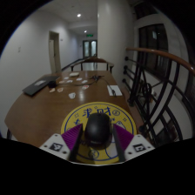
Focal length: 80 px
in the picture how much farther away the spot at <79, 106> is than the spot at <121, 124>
~0.093 meters
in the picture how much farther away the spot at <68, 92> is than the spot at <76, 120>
~0.187 meters
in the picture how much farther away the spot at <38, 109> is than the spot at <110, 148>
~0.139 meters
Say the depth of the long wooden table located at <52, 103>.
~0.416 meters
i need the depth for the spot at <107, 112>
~0.370 meters
